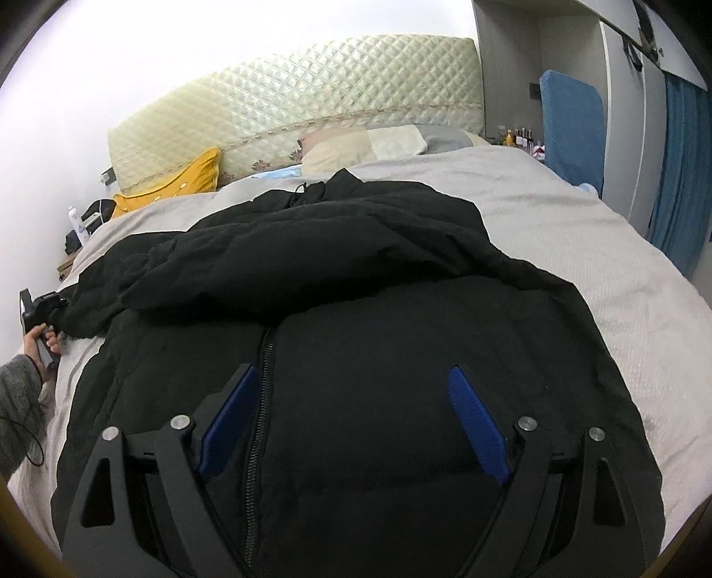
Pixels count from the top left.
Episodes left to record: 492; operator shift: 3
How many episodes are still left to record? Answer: 492 episodes
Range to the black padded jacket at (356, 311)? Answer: 22.8 cm.
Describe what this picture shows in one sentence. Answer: A black padded jacket is spread out on a bed in front of a pair of gripper fingers, while a hand at the left holds a dark device near one of its sleeves.
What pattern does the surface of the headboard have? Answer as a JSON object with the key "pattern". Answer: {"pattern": "quilted diamonds"}
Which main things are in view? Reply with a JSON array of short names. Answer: ["black padded jacket", "bed", "headboard", "yellow pillow", "white bedcover", "wardrobe", "blue curtain", "hand", "gripper fingers"]
